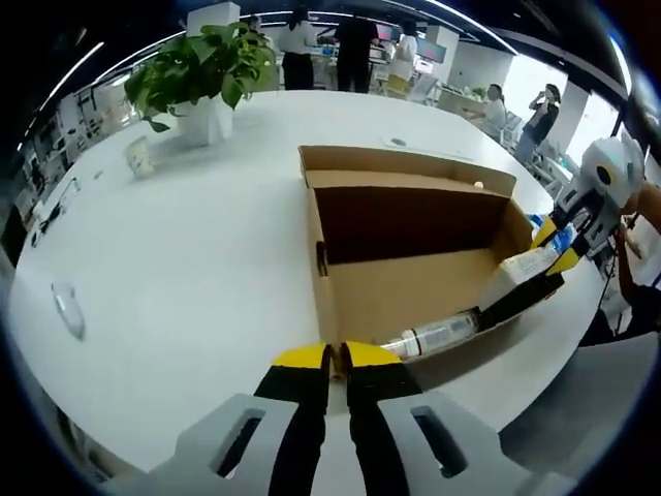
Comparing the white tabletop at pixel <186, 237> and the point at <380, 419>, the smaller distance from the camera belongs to the point at <380, 419>.
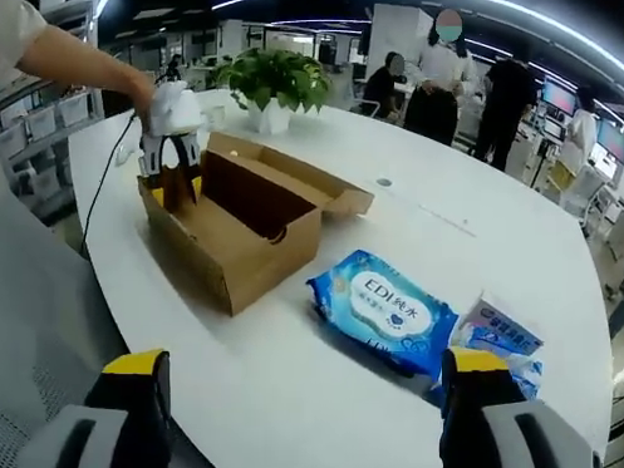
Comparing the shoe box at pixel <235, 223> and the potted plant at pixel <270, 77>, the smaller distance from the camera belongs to the shoe box.
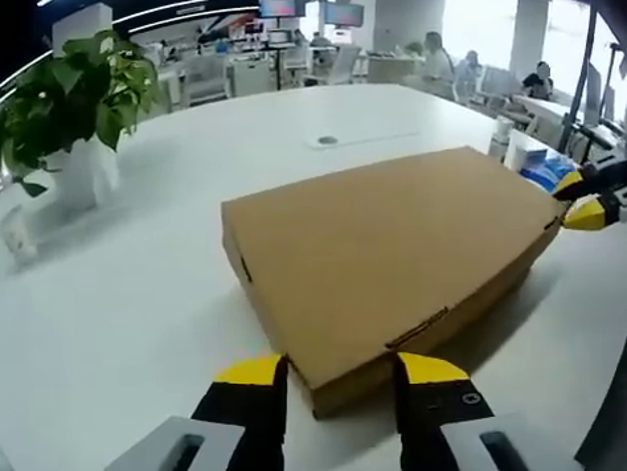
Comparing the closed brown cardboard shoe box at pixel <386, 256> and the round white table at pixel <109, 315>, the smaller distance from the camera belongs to the closed brown cardboard shoe box.
